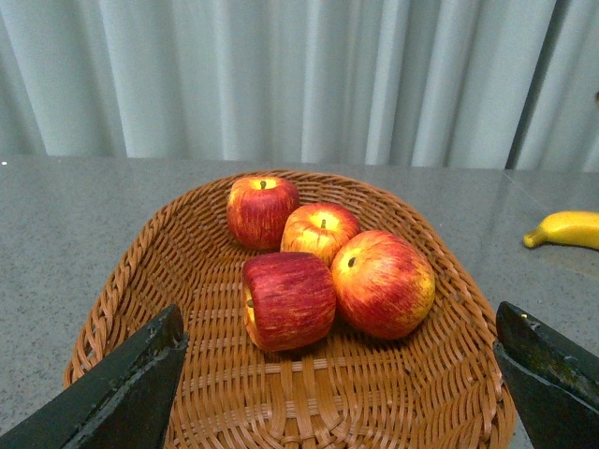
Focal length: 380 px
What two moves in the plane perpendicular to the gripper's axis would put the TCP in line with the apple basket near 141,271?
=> left by 12.1 centimetres and down by 8.9 centimetres
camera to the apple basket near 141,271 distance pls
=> 26.6 centimetres
